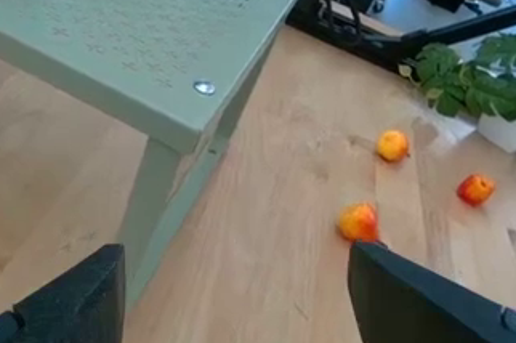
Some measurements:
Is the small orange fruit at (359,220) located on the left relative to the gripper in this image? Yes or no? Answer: no
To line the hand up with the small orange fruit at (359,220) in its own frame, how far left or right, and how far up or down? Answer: Go 123 millimetres to the right and 118 millimetres down.
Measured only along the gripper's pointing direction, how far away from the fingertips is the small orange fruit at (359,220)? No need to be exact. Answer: Looks like 268 millimetres.
